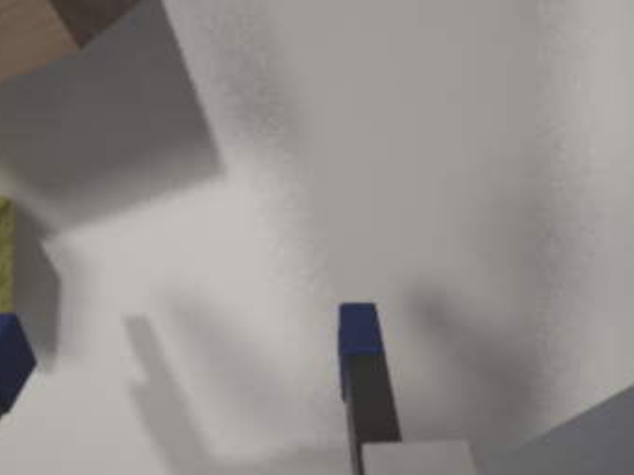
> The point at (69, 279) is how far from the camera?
approx. 18.5 cm
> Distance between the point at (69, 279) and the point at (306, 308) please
approx. 9.0 cm
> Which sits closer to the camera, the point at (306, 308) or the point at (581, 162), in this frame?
the point at (581, 162)
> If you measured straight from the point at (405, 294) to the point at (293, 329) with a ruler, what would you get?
approx. 4.7 cm
